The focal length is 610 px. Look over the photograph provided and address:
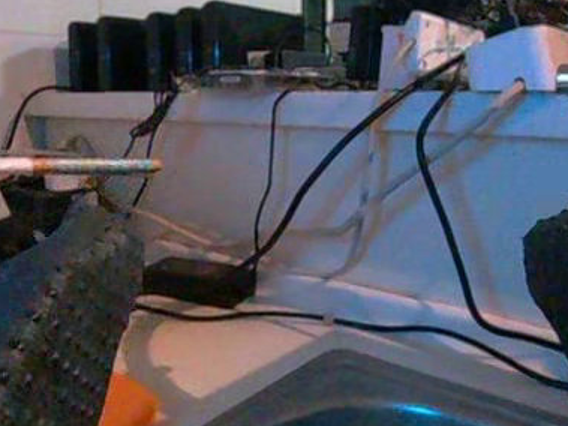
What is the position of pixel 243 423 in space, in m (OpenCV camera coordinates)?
(-0.030, 0.151, 0.441)

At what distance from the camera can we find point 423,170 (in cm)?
44.5

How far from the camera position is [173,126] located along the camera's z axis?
0.73 m

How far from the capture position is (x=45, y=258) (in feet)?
0.26

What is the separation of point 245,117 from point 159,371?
0.885 feet

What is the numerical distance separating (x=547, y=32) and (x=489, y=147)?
0.10 m

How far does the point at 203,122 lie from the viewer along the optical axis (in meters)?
0.69

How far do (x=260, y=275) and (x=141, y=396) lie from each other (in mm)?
242

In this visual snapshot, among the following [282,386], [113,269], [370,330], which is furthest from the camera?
[370,330]

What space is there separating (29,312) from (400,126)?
1.553 feet

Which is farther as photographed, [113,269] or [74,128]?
[74,128]

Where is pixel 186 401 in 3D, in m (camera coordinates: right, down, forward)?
(-0.076, 0.145, 0.473)

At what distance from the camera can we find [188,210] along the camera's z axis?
2.427 ft

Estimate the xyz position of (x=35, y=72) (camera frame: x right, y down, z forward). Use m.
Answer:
(-0.395, -0.223, 0.944)

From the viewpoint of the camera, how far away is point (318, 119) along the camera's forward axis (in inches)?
22.57

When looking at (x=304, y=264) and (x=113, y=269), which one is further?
(x=304, y=264)

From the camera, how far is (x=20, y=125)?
935mm

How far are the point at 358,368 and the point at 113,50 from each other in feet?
1.92

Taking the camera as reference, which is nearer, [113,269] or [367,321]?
[113,269]

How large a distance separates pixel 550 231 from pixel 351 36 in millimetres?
553

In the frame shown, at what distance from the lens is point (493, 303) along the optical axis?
50.9cm

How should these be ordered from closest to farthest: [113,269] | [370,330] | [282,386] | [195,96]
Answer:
[113,269], [282,386], [370,330], [195,96]

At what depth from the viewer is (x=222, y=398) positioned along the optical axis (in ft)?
1.56
